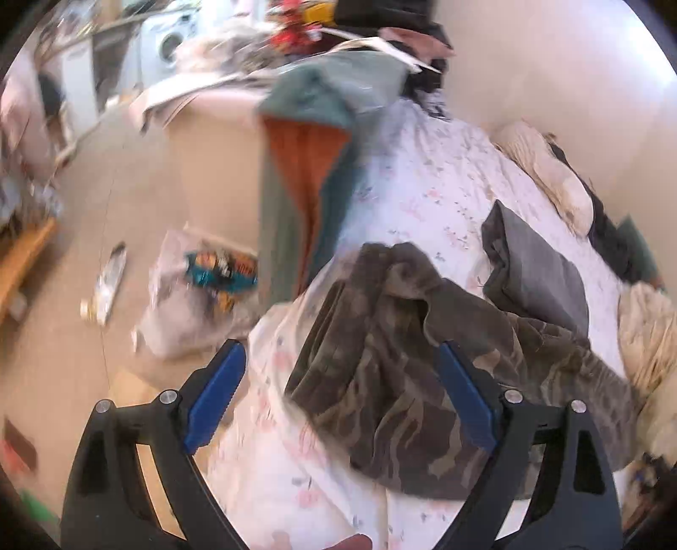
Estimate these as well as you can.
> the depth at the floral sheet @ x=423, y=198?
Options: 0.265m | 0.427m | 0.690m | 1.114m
0.427m
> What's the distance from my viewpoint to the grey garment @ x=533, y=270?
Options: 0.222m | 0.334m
0.334m
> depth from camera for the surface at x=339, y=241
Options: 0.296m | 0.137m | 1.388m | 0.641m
0.296m
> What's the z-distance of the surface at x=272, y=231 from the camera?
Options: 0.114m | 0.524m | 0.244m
0.244m
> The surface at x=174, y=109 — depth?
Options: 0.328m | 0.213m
0.328m
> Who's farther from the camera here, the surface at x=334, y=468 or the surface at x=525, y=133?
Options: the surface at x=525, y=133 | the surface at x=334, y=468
the surface at x=525, y=133
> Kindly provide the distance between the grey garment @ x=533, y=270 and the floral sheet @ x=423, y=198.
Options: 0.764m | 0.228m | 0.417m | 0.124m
0.228m
